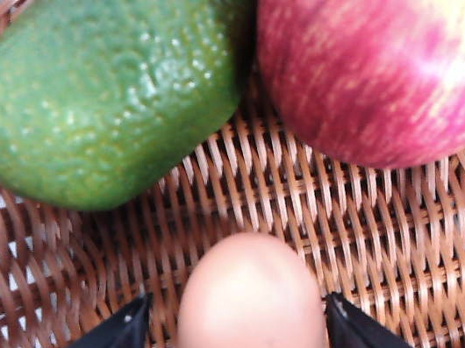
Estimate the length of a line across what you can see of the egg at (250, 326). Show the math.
Real span ≈ 4.2 cm
Edges: (178, 326), (324, 326)
Span in the image = 324 - 178 = 146 px
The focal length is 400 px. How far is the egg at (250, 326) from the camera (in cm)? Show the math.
Distance from the camera = focal length * real span / span in the image = 400 * 4.2 / 146 = 11.5 cm
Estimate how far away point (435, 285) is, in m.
0.141
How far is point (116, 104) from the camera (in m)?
0.088
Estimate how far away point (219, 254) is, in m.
0.115
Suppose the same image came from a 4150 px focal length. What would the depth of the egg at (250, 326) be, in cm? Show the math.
Distance from the camera = focal length * real span / span in the image = 4150 * 4.2 / 146 = 119.4 cm
